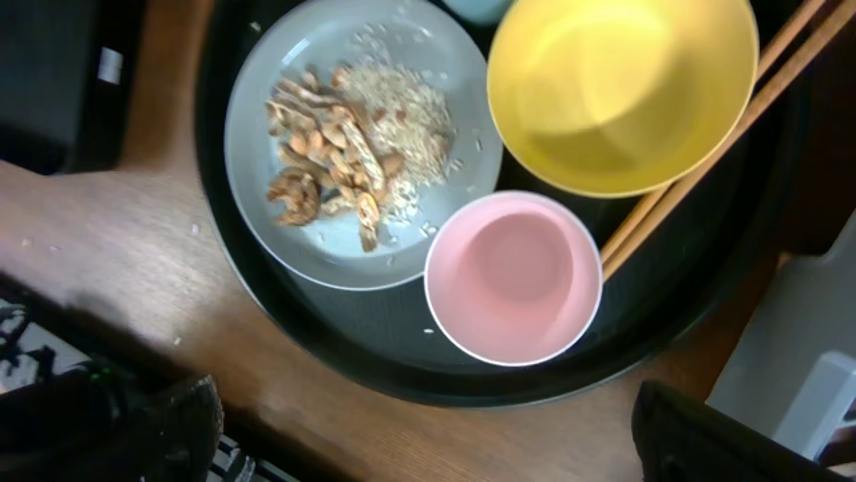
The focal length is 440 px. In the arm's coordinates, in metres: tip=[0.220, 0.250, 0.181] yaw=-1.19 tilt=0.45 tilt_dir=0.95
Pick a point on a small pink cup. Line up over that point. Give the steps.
Small pink cup: pixel (512, 269)
Where the gripper would land: (500, 282)
Offset right in the picture ≈ 0.007 m
Offset up in the picture ≈ 0.008 m
Picture right, in the arm's axes = (cos(yaw), sin(yaw)) = (cos(-1.19), sin(-1.19)) = (0.372, -0.928)
Picture up, in the arm's axes = (-sin(yaw), cos(yaw)) = (0.928, 0.372)
Move = offset right × picture right + offset up × picture up = 0.007 × (0.372, -0.928) + 0.008 × (0.928, 0.372) = (0.010, -0.004) m
Goal = tip + move = (0.220, 0.250) + (0.010, -0.004) = (0.230, 0.246) m
Length of the move = √(0.010² + (-0.004)²) = 0.011 m
Already lined up (within 0.02 m)? 0.011 < 0.02, so yes
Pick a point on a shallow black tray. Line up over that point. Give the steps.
Shallow black tray: pixel (357, 328)
Where the gripper would land: (500, 282)
Offset right in the picture ≈ -0.098 m
Offset up in the picture ≈ -0.036 m
Picture right, in the arm's axes = (cos(yaw), sin(yaw)) = (cos(-1.19), sin(-1.19)) = (0.372, -0.928)
Picture up, in the arm's axes = (-sin(yaw), cos(yaw)) = (0.928, 0.372)
Move = offset right × picture right + offset up × picture up = -0.098 × (0.372, -0.928) + (-0.036) × (0.928, 0.372) = (-0.070, 0.078) m
Goal = tip + move = (0.220, 0.250) + (-0.070, 0.078) = (0.150, 0.328) m
Length of the move = √((-0.070)² + 0.078²) = 0.105 m
Already lined up (within 0.02 m)? 0.105 ≥ 0.02, so no
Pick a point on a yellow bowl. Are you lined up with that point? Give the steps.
Yellow bowl: pixel (622, 74)
Where the gripper would land: (500, 282)
Offset right in the picture ≈ 0.068 m
Offset up in the picture ≈ 0.121 m
Picture right, in the arm's axes = (cos(yaw), sin(yaw)) = (cos(-1.19), sin(-1.19)) = (0.372, -0.928)
Picture up, in the arm's axes = (-sin(yaw), cos(yaw)) = (0.928, 0.372)
Move = offset right × picture right + offset up × picture up = 0.068 × (0.372, -0.928) + 0.121 × (0.928, 0.372) = (0.138, -0.018) m
Goal = tip + move = (0.220, 0.250) + (0.138, -0.018) = (0.358, 0.232) m
Length of the move = √(0.138² + (-0.018)²) = 0.139 m
Lined up (within 0.02 m)? 0.139 ≥ 0.02, so no
